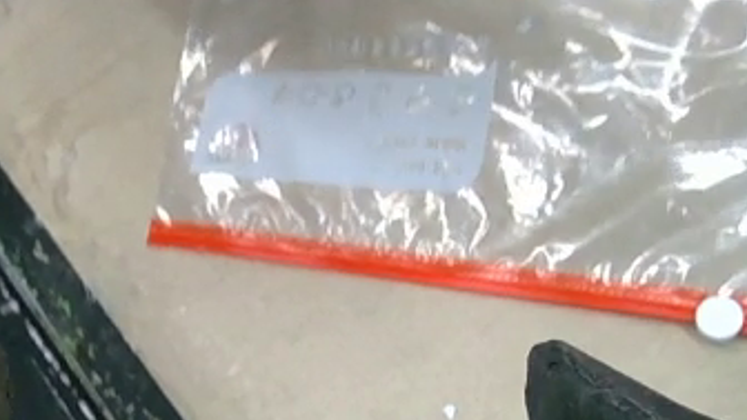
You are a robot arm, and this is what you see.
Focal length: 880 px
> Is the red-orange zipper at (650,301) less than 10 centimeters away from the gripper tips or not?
nope
